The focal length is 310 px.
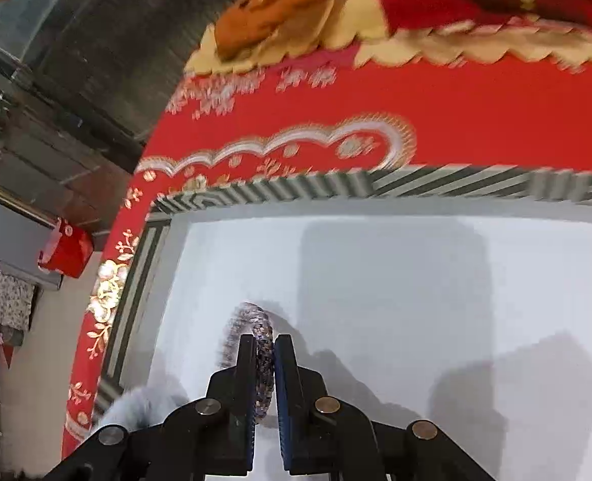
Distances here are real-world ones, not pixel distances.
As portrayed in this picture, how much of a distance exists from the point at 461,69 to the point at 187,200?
21.1cm

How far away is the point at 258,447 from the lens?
13.2cm

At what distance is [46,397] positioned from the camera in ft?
5.316

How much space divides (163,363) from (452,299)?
0.581 feet

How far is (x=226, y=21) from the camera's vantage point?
308 mm

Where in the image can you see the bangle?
(255, 315)

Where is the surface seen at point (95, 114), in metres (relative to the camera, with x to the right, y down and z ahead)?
(-0.633, -0.430, 0.806)

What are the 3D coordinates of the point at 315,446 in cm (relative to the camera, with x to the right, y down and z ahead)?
(0.6, 5.2, 6.7)

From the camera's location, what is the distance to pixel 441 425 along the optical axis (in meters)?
0.103

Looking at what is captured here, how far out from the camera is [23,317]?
2158mm

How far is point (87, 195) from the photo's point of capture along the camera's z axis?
135.5 cm

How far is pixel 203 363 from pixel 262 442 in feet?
0.199

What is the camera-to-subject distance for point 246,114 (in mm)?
257

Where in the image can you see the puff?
(143, 404)

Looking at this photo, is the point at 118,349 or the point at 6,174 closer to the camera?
the point at 118,349

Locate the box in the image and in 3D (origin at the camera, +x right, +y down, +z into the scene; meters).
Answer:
[407, 186], at (0.049, -0.024, 0.130)

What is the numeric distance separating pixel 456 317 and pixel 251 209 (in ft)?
0.416

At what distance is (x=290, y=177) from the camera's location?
0.147 meters

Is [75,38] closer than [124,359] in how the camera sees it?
No
